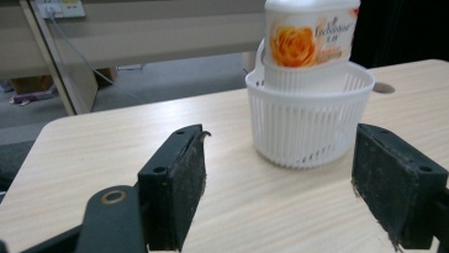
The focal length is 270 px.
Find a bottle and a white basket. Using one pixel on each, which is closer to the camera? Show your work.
Bottle: pixel (312, 5), depth ≈ 22.0 cm
White basket: pixel (304, 122), depth ≈ 26.7 cm
Compare the depths: 22.0 < 26.7
Closer to the camera: bottle
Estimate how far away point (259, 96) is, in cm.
27.2
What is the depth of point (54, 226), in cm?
24.0
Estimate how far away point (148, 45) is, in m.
1.435
